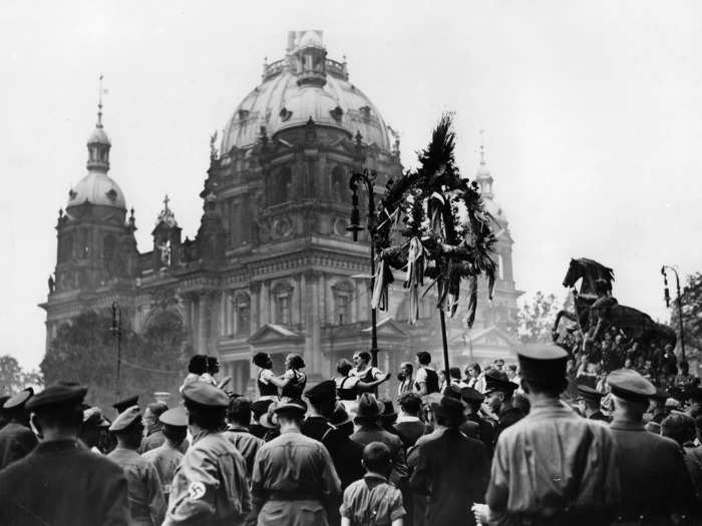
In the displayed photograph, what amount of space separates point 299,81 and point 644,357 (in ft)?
157

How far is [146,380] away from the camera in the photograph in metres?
57.8

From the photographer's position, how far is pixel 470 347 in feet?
174

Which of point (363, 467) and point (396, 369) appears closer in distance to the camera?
point (363, 467)

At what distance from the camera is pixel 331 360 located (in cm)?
5256

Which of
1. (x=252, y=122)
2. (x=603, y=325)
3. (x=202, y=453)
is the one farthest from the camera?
(x=252, y=122)

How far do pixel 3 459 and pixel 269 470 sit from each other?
7.03 ft

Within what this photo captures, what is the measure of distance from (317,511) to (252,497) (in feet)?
1.82

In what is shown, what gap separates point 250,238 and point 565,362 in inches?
2357

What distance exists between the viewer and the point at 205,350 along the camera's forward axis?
2370 inches

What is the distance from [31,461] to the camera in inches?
175

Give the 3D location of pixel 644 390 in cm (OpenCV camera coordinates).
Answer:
(193, 84, 543)

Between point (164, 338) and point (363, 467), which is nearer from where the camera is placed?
point (363, 467)

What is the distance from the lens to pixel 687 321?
47219mm

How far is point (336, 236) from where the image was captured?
182ft

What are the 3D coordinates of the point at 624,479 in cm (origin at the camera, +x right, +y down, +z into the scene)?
(179, 142, 542)

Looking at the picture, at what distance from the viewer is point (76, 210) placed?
76625 mm

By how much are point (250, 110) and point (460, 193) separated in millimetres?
58297

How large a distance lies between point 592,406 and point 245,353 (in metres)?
50.9

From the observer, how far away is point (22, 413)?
711cm

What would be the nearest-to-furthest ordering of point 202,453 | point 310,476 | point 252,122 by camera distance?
point 202,453 → point 310,476 → point 252,122

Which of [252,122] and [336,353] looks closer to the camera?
[336,353]

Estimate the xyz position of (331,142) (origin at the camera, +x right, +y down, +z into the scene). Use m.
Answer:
(-1.36, -8.35, 57.31)
